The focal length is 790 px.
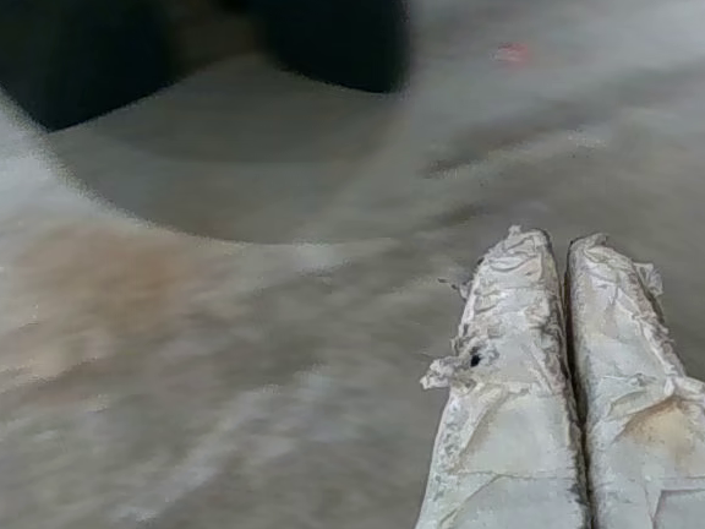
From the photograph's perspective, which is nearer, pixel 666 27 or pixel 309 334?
pixel 309 334

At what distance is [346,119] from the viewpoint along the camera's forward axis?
115.8cm

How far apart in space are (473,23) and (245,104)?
376mm

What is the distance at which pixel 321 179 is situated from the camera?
42.75 inches

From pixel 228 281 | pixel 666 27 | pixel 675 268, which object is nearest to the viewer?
pixel 675 268

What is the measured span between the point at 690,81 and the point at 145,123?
798 mm

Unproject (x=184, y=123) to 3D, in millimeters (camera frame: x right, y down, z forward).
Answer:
(-239, -204, 1224)

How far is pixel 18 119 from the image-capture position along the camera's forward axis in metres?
1.312

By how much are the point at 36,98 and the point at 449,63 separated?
59.5cm

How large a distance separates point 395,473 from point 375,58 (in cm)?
62.1

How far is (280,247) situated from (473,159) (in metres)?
0.278

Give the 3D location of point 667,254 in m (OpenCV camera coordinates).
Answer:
(0.369, -0.013, 0.881)

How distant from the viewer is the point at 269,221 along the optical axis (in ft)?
3.452

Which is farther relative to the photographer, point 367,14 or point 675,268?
point 367,14

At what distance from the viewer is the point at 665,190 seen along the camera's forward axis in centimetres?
94.6

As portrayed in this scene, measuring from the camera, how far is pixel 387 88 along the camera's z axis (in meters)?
1.181

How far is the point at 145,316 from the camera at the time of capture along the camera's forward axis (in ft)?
3.252

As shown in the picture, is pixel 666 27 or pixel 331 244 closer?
pixel 331 244

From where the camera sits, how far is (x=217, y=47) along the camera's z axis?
4.391 ft

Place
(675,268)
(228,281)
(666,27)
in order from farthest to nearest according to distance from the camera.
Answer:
1. (666,27)
2. (228,281)
3. (675,268)

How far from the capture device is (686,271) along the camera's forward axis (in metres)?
0.860

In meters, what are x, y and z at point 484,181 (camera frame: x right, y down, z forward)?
(0.172, -0.107, 1.020)

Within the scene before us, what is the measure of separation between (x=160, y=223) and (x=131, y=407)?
0.278m
